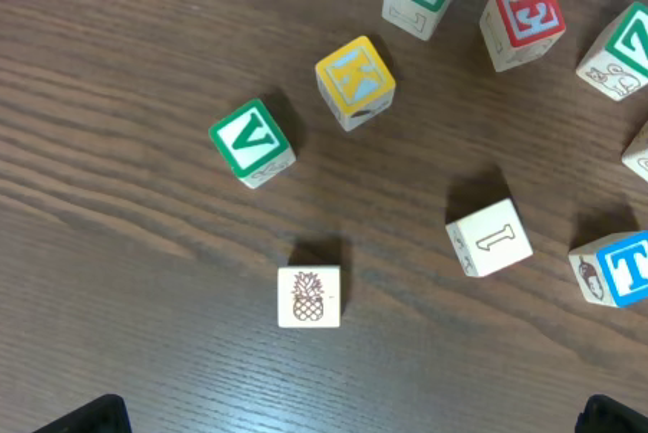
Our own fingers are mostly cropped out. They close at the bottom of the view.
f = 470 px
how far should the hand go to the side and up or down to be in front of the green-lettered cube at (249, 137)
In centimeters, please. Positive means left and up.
(4.9, 2.6)

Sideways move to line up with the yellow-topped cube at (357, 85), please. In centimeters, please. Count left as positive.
-0.4

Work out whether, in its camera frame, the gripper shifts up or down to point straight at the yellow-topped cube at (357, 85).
up

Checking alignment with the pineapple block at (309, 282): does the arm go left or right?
left

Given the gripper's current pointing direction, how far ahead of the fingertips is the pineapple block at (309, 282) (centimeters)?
12.9

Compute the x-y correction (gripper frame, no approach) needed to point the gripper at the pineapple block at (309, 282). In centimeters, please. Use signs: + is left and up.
(1.9, -3.8)

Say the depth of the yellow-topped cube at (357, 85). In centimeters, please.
22.9

